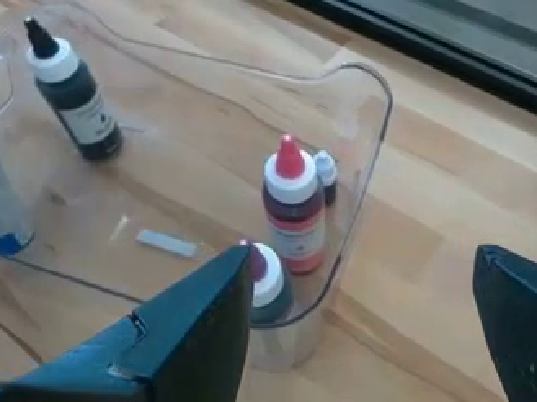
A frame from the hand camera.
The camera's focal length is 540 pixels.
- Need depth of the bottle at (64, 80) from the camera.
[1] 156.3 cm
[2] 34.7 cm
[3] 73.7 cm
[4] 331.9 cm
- 2
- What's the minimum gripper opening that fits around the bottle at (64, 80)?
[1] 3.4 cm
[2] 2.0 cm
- 1
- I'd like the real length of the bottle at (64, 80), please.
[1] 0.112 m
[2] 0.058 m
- 1
